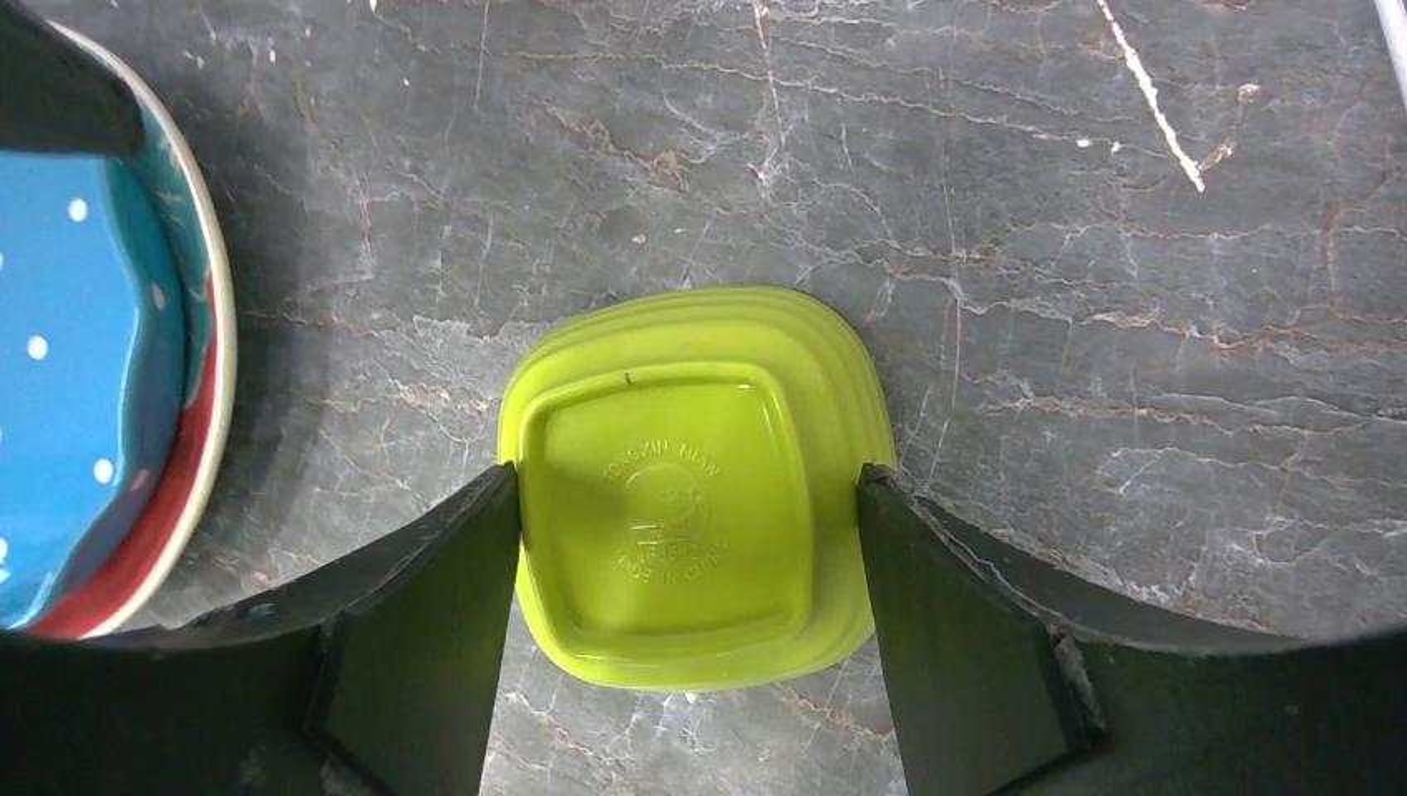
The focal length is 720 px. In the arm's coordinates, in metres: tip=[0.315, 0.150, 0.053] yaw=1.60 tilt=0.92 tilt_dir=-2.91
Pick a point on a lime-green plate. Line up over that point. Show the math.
Lime-green plate: pixel (696, 422)
Going straight down, the gripper lands at: (692, 481)
Gap right in the image ~ 0.001 m
Gap up in the image ~ 0.013 m
Image right, in the arm's axes = (cos(yaw), sin(yaw)) = (cos(1.60), sin(1.60)) = (-0.029, 1.000)
Image up, in the arm's axes = (-sin(yaw), cos(yaw)) = (-1.000, -0.029)
Move = gap right * image right + gap up * image up = 0.001 * (-0.029, 1.000) + 0.013 * (-1.000, -0.029) = (-0.013, 0.001) m
Target = tip + move = (0.315, 0.150) + (-0.013, 0.001) = (0.302, 0.151) m
Length of the move = sqrt((-0.013)**2 + 0.001**2) = 0.013 m
Lined up before the move (within 0.02 m)? 0.013 < 0.02, so yes
